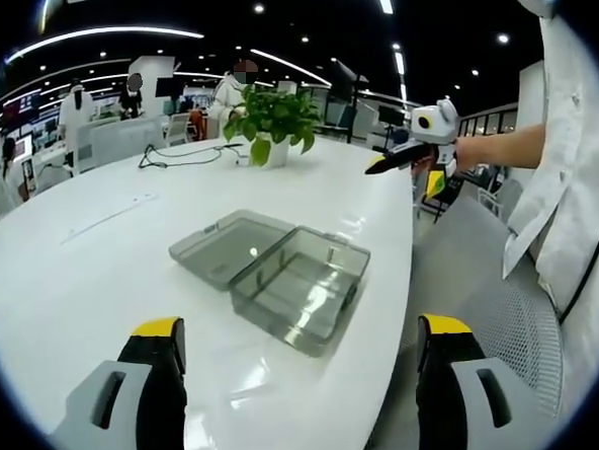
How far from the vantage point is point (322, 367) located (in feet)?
0.585

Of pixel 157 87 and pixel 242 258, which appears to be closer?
pixel 242 258

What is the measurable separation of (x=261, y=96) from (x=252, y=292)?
0.649 meters

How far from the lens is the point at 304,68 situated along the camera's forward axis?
433.9 centimetres

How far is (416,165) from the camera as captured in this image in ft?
1.163

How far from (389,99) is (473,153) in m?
5.585

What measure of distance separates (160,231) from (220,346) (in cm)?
25.0

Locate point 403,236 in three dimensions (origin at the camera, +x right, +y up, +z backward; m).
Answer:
(0.232, -0.026, -0.439)

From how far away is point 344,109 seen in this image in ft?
6.236

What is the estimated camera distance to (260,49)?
142.30 inches

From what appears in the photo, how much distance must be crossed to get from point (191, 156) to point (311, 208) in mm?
626

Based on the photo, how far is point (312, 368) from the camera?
176 mm

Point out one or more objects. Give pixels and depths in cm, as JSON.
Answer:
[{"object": "box", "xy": [274, 274], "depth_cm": 28.6}]

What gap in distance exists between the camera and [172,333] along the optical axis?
0.075 m

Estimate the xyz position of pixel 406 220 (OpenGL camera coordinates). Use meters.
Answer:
(0.284, 0.012, -0.518)

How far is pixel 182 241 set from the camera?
26.9cm

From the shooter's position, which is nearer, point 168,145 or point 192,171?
point 192,171

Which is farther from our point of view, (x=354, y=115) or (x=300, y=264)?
(x=354, y=115)
